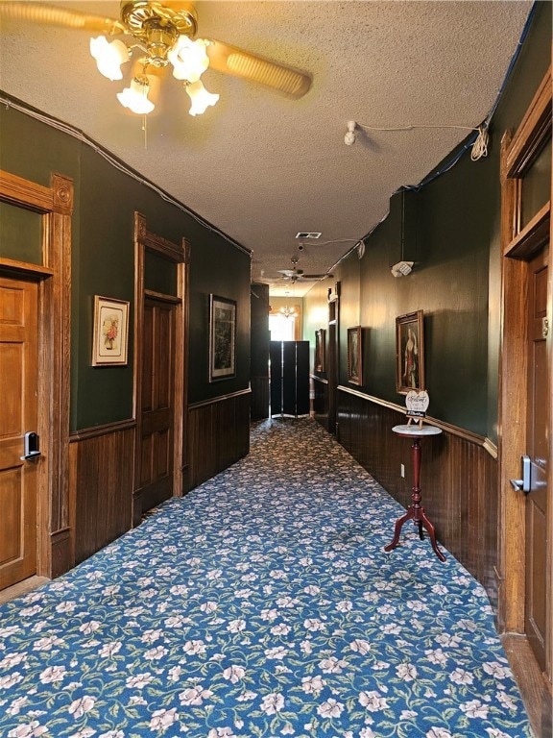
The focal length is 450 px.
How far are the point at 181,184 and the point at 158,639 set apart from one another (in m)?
3.74

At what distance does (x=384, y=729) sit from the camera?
1.84 metres

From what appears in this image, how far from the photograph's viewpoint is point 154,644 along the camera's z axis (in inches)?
94.0

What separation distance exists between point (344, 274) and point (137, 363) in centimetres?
472

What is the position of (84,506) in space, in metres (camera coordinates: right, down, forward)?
(-1.44, 1.03, 3.37)

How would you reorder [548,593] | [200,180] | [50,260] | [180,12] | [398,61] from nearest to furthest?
[548,593] < [180,12] < [398,61] < [50,260] < [200,180]

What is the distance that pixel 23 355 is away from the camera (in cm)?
304

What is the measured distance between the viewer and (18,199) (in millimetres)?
2850

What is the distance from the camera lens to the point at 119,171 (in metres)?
3.79

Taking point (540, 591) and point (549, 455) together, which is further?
point (540, 591)

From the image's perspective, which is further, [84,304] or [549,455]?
[84,304]

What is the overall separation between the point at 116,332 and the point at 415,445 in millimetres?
2597

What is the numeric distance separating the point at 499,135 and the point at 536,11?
750mm

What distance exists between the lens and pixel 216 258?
5.90 m

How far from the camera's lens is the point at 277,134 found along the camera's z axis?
329cm

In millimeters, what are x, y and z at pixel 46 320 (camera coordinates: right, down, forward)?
(-1589, -335, 3107)

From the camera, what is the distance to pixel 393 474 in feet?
16.3

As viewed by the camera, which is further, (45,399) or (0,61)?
(45,399)

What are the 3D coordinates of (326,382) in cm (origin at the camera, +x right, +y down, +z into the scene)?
(107, 30, 956)

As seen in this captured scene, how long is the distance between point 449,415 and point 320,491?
6.89 ft

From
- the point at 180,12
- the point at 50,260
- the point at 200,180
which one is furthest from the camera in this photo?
the point at 200,180

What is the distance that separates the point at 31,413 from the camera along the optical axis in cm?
308

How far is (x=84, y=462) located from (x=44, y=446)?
0.34 meters
